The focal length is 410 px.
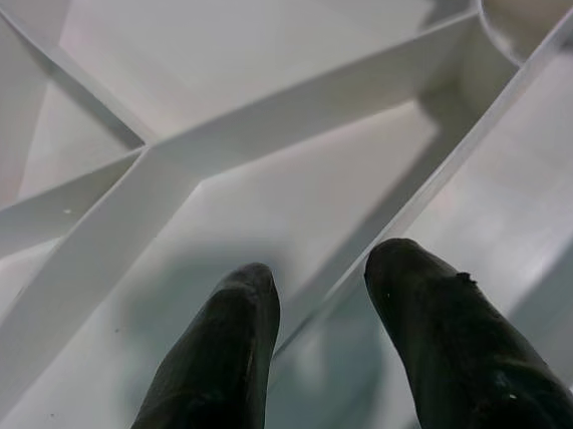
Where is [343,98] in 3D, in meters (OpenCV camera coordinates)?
(0.020, -0.041, 0.144)

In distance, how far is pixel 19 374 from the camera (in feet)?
0.53

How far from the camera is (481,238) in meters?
0.14

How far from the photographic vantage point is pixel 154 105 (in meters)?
0.18

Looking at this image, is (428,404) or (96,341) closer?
(428,404)

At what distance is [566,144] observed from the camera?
0.13 m

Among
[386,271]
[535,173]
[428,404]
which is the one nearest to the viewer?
[428,404]

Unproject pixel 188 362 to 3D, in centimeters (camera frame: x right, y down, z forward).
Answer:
(-1.5, 2.3, 6.3)

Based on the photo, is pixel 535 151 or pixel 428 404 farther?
pixel 535 151

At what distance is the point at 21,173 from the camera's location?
0.19m

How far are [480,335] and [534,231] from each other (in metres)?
0.09

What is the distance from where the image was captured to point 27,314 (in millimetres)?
154

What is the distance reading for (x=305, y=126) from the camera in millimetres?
154

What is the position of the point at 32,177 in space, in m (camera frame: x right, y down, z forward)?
(-0.119, -0.017, 0.190)

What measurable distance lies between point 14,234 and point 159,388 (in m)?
0.15

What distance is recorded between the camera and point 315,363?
5.22 inches

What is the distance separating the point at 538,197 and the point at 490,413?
101mm

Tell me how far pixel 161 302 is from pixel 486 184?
0.423 feet

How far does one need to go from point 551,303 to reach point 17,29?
248mm

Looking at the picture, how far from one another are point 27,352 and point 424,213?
161 millimetres

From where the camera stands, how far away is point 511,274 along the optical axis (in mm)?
132

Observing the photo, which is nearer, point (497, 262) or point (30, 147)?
point (497, 262)

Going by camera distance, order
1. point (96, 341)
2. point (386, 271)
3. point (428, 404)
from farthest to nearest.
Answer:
point (96, 341) > point (386, 271) > point (428, 404)
